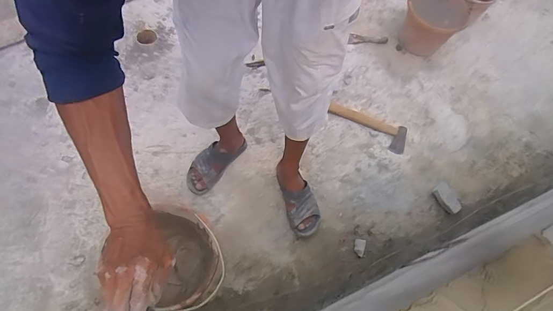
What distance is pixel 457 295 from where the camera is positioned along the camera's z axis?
0.401 m

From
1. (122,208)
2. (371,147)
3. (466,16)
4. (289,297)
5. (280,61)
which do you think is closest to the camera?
(122,208)

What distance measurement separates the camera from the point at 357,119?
1.339 meters

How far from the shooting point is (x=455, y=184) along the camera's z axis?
123.4 centimetres

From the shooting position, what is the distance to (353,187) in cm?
119.0

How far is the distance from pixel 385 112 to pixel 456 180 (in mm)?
378

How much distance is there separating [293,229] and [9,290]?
84.4 cm

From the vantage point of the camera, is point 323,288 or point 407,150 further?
point 407,150

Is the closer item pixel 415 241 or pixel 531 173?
pixel 415 241

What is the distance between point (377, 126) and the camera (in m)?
1.343

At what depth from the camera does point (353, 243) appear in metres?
1.091

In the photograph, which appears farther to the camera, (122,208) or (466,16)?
(466,16)

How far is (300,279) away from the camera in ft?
3.344

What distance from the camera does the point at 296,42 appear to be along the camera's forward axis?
681 millimetres

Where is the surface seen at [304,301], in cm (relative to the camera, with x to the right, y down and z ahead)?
(8.4, 44.0, 98.7)

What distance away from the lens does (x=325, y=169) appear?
120.2cm

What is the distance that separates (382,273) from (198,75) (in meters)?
0.840

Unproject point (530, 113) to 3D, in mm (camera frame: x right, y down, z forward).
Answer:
(1170, -194, 1503)

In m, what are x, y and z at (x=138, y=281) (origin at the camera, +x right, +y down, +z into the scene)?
(-0.164, 0.149, 0.387)

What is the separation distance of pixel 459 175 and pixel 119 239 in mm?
1246

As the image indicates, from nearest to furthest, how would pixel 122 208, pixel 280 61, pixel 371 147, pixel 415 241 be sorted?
pixel 122 208
pixel 280 61
pixel 415 241
pixel 371 147

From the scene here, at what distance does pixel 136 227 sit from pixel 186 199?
696mm

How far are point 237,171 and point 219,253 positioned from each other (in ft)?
1.256
